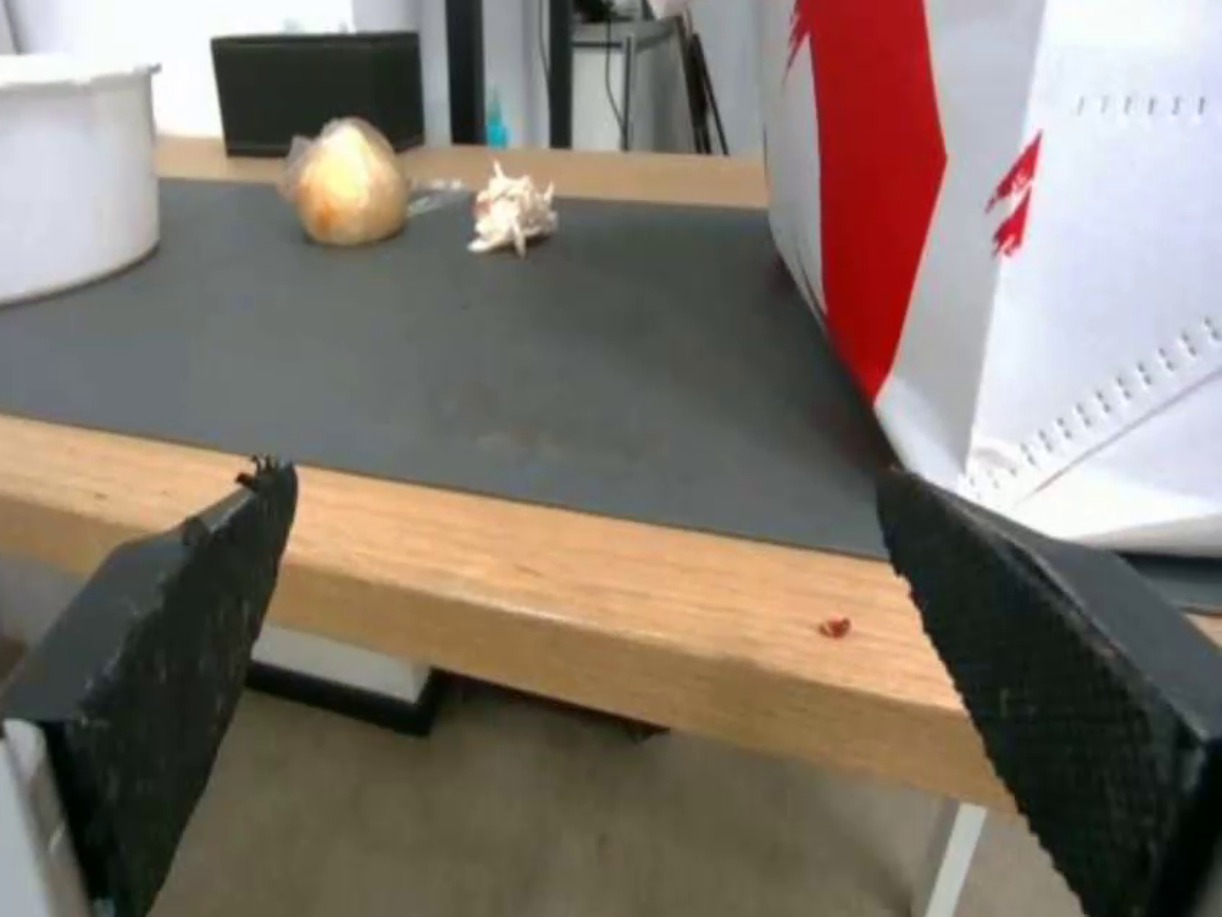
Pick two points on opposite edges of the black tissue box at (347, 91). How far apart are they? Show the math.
True span ≈ 22.8 cm
Edge pixels: (218, 98), (421, 88)
Span in the image = √((421 − 218)² + (98 − 88)²) = 203 px
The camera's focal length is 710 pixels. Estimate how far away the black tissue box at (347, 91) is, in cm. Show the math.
Depth = focal length × true span ÷ span in the image = 710 × 22.8 ÷ 203 = 79.7 cm
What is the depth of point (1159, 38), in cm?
18.0
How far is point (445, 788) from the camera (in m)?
1.16
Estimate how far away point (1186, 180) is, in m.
0.19
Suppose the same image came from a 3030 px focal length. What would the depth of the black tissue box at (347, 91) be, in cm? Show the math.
Depth = focal length × true span ÷ span in the image = 3030 × 22.8 ÷ 203 = 340.3 cm
